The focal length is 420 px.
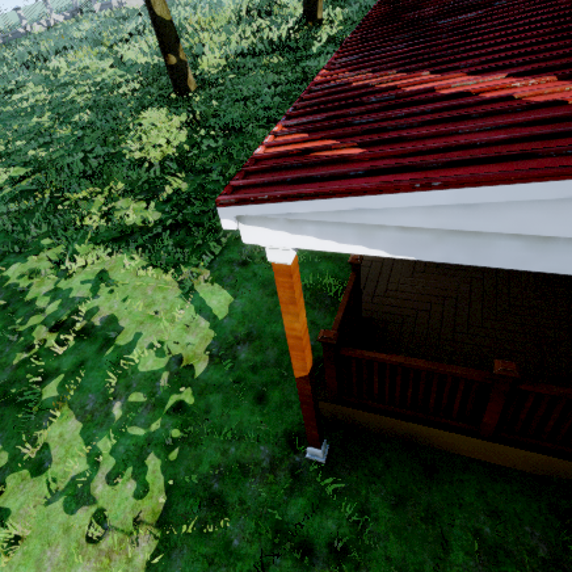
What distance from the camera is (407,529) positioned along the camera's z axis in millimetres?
3904

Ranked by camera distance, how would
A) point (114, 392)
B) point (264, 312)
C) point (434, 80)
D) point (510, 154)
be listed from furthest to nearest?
point (264, 312)
point (114, 392)
point (434, 80)
point (510, 154)

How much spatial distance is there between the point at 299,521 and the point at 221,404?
1.64m

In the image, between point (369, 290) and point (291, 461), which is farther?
point (369, 290)

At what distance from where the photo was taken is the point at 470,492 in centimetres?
412

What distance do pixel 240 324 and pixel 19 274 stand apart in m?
4.99

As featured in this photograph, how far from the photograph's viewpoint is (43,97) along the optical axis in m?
18.1

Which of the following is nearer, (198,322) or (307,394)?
(307,394)

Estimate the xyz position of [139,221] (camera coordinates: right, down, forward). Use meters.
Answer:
(-3.15, -1.39, 8.77)

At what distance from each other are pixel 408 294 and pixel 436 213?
3.66 meters

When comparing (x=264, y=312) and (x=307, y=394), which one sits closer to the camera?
(x=307, y=394)

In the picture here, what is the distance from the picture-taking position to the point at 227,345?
19.2 feet

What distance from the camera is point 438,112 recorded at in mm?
2588

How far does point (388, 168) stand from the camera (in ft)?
7.15

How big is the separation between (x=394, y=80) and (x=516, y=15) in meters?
1.33

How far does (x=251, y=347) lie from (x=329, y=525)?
2.44 meters

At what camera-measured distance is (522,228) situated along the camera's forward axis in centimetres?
200

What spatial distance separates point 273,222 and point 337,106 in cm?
123

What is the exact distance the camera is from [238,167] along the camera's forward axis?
9.87 meters

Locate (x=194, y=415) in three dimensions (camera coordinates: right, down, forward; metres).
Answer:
(-1.14, 1.59, 5.09)

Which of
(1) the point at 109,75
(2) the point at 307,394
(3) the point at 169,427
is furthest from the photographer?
(1) the point at 109,75

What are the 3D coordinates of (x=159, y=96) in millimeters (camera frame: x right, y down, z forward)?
(-4753, -7062, 15352)

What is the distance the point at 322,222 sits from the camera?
92.3 inches
